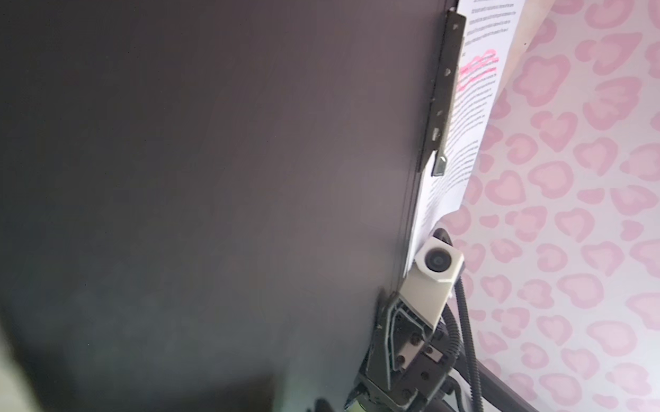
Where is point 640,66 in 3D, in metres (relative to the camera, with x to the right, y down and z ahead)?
(0.517, -0.222, 0.752)

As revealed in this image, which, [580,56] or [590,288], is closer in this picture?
[580,56]

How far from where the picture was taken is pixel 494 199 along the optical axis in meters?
0.892

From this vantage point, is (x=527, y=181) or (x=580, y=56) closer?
(x=580, y=56)

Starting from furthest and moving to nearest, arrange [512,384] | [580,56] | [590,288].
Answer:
[512,384], [590,288], [580,56]

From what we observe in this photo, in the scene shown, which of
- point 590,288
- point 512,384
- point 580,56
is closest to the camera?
point 580,56

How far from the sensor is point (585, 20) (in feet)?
2.518

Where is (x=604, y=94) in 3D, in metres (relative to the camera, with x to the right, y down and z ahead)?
(0.483, -0.189, 0.780)

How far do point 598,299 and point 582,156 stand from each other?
10.78 inches

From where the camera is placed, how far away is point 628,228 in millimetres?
804

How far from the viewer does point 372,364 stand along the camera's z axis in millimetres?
287

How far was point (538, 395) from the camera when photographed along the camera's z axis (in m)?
0.943

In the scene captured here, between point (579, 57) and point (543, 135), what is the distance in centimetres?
13.7

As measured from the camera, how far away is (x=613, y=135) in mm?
788

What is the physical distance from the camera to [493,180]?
88.5cm

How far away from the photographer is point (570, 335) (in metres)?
0.885

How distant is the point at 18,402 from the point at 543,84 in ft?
3.022

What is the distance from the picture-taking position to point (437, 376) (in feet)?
0.990

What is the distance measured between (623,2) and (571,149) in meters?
0.237

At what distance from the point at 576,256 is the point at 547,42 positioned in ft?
1.325

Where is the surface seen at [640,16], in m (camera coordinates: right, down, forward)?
(0.506, -0.298, 0.739)

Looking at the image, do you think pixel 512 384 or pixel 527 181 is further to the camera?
pixel 512 384

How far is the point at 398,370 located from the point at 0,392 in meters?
0.259
